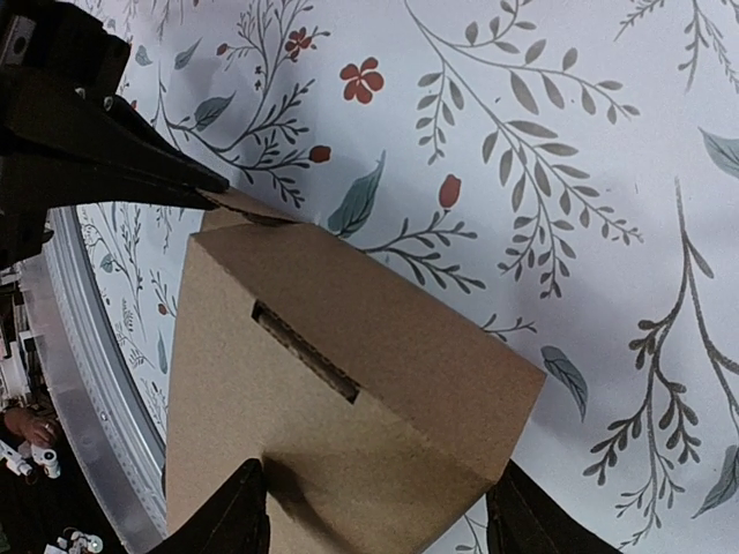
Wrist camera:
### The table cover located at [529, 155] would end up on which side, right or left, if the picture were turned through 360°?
right

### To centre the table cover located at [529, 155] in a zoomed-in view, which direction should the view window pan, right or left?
right

